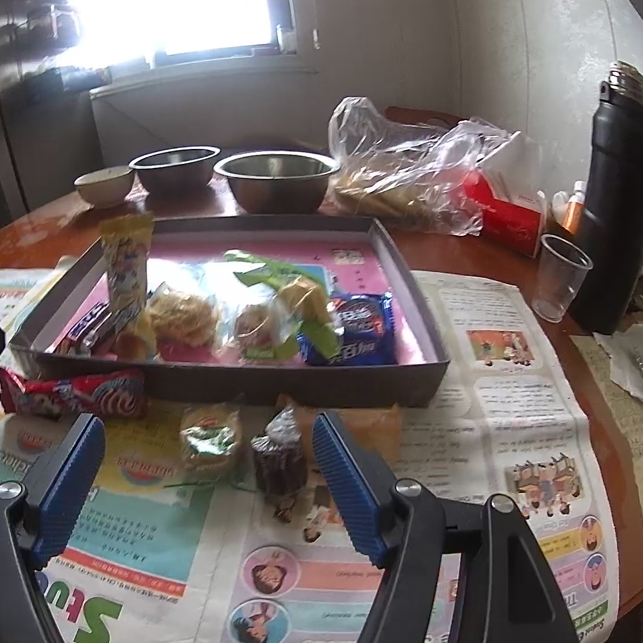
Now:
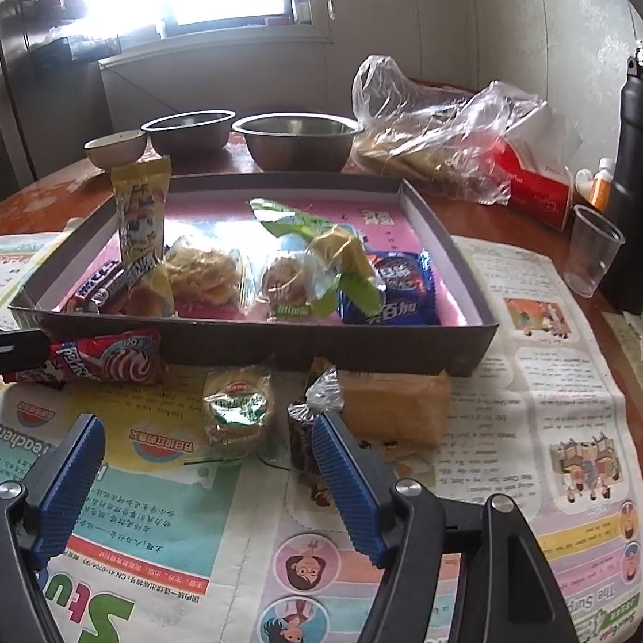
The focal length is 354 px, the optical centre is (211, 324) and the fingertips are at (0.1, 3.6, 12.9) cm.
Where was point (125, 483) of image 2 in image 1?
[114, 503]
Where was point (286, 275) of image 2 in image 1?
[254, 321]
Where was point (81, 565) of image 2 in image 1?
[77, 572]
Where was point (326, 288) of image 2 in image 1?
[289, 334]
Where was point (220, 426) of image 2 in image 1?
[194, 455]
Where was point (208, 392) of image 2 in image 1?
[184, 426]
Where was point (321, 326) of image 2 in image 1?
[284, 368]
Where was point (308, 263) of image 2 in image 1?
[274, 310]
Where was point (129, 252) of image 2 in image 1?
[116, 301]
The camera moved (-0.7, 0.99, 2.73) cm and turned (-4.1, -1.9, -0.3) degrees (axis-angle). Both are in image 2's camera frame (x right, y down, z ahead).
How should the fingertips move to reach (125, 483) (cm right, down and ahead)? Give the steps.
Match in image 1: (114, 503)
Lens distortion: too large to triangulate
Depth ≈ 15.5 cm
Right of the camera ≈ -4.1 cm
Down from the camera ≈ 7.7 cm
From the fingertips = (right, down, depth) - fingertips = (-4.1, 7.7, 15.5) - (0.1, 3.6, 12.9) = (-4.2, 4.1, 2.6) cm
Would closing now pinch that exact spot? no
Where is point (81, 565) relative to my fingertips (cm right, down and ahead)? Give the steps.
Match in image 1: (77, 572)
Lens distortion: too large to triangulate
Depth ≈ 12.4 cm
Right of the camera ≈ -5.8 cm
Down from the camera ≈ 10.8 cm
From the fingertips = (right, down, depth) - fingertips = (-5.8, 10.8, 12.4) - (0.1, 3.6, 12.9) = (-5.9, 7.2, -0.5) cm
Would closing now pinch that exact spot? no
